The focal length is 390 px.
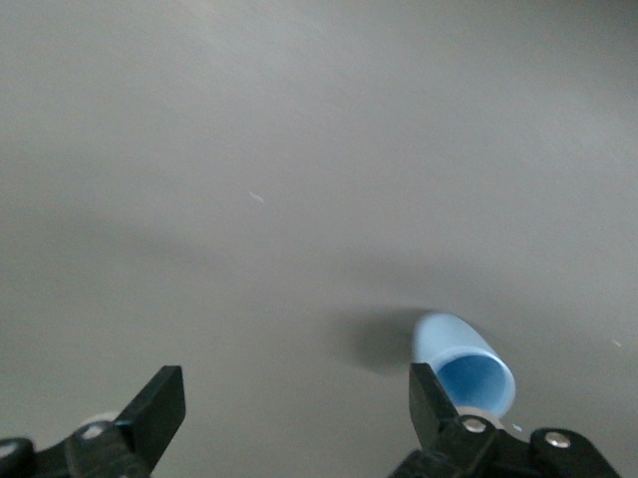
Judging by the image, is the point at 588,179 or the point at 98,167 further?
the point at 98,167

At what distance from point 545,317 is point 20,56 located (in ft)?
2.064

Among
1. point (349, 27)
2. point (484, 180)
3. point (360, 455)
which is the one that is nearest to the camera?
point (349, 27)

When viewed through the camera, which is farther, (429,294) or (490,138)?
(429,294)

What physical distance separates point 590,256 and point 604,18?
229 millimetres

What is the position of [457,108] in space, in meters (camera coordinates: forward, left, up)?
(0.380, -0.133, 0.134)

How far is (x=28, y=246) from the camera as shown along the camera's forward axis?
45.4 centimetres

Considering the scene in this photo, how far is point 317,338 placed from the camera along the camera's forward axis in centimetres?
45.8

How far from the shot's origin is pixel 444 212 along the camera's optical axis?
40.9cm

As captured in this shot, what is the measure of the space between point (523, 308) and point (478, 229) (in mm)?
108

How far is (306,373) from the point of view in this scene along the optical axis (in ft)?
1.549

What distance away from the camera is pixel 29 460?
0.327 ft

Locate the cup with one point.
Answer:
(461,365)

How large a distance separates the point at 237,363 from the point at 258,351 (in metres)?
0.033

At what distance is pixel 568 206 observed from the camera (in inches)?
15.67

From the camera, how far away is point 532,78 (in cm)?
36.8

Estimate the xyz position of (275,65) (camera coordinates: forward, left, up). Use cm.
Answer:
(38.2, 4.6, 17.7)

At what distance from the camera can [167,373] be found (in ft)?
0.463
